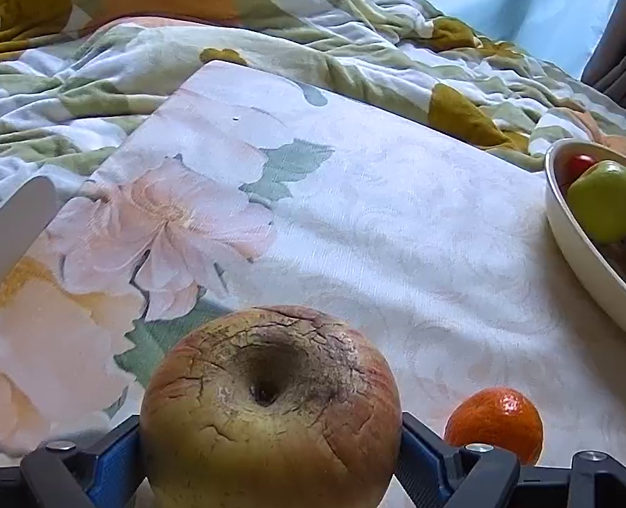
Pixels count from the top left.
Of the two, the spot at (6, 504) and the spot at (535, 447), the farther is the spot at (535, 447).
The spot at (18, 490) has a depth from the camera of 8 cm.
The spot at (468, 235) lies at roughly 28 cm from the camera.
